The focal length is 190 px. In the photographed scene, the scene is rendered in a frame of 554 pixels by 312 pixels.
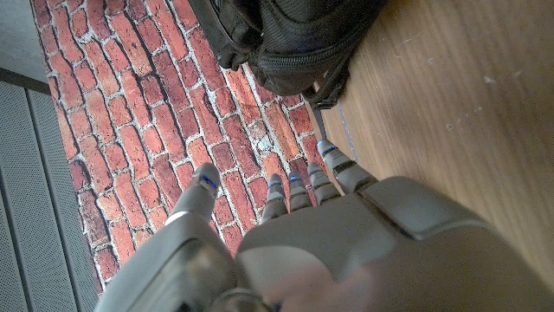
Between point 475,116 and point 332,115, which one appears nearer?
point 475,116

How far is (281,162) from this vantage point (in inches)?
23.86

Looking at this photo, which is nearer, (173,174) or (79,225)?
(173,174)

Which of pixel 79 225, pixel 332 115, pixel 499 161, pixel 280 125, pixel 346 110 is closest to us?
pixel 499 161

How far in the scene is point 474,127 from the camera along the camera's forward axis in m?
0.120

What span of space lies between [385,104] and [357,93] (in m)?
0.059

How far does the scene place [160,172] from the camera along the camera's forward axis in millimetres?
639

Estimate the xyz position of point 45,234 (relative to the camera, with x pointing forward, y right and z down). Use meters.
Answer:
(1.100, -1.297, 0.384)

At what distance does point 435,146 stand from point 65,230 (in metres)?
1.795

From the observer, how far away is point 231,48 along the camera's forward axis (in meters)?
0.276

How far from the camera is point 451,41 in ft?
0.389

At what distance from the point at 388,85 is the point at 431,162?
0.077m

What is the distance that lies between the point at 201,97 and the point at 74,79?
457 mm

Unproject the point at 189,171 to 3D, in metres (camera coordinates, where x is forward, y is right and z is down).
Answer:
(0.633, -0.275, 0.030)

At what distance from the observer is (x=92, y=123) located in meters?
0.655

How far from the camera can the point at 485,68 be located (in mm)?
105

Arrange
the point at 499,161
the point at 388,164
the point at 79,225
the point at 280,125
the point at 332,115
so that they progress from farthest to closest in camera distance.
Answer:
the point at 79,225 → the point at 280,125 → the point at 332,115 → the point at 388,164 → the point at 499,161

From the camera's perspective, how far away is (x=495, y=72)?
0.333ft

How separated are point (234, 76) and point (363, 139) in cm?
48.6

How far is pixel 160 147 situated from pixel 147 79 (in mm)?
216

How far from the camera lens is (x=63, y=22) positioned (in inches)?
25.84

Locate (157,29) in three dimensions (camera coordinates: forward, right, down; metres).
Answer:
(0.625, -0.373, -0.394)

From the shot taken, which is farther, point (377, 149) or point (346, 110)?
point (346, 110)
